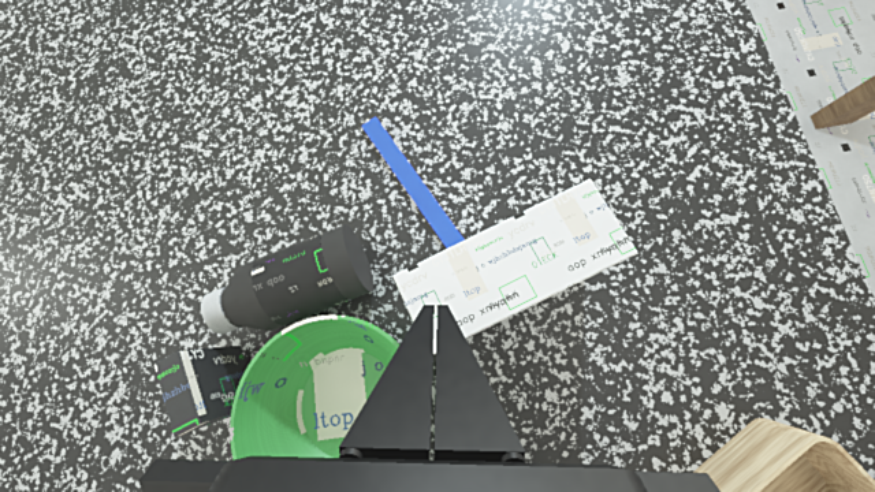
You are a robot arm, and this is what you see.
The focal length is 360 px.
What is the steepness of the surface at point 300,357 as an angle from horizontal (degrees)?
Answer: 54
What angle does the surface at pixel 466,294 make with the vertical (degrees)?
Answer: 90
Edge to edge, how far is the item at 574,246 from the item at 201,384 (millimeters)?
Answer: 136
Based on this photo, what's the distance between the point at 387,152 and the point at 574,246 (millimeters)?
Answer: 171
